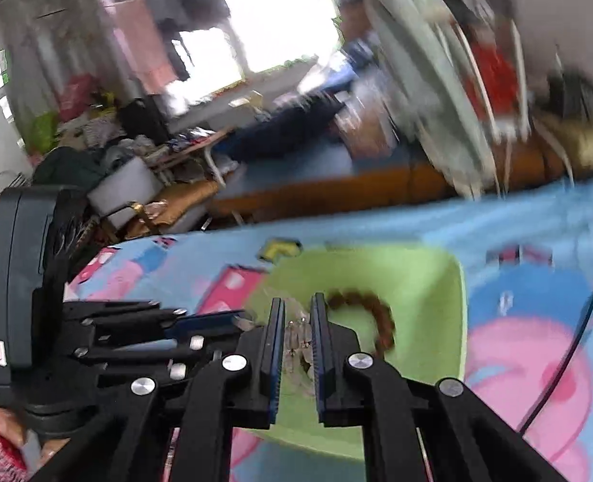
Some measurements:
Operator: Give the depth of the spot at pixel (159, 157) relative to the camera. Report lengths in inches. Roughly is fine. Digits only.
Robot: 70
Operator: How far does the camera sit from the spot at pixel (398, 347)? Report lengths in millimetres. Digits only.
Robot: 215
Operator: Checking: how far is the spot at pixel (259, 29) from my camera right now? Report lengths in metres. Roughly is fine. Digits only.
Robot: 1.55
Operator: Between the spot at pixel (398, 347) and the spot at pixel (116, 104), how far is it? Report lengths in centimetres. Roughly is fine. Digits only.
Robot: 277
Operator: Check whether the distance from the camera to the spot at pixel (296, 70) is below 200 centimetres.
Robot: Yep
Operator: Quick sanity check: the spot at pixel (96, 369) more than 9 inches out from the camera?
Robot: Nope
